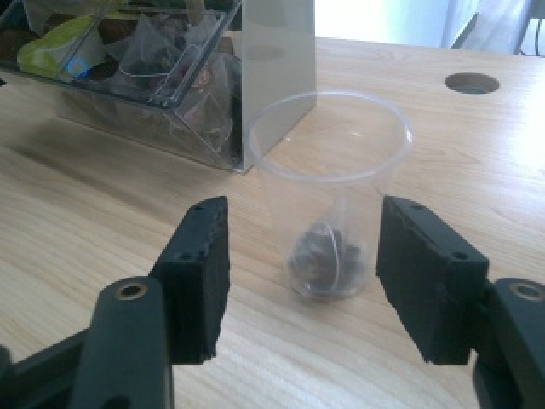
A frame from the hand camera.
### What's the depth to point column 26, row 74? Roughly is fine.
12 in

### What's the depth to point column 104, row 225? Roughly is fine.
10 in

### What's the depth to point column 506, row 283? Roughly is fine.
3 in

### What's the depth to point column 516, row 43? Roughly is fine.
60 in

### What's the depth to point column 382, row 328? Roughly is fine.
7 in

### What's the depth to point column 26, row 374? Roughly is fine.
2 in

